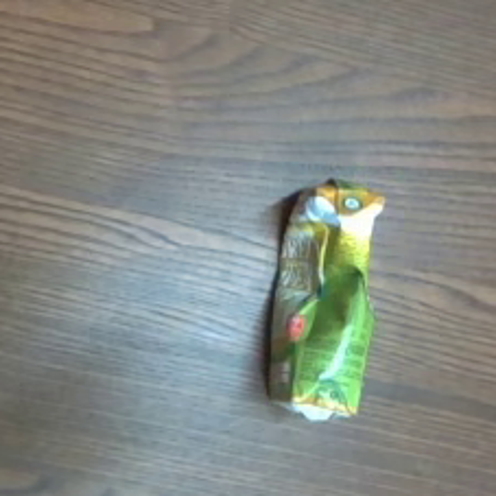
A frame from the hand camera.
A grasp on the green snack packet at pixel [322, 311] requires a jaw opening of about 55 mm.
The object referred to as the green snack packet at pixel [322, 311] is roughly 136 mm long.
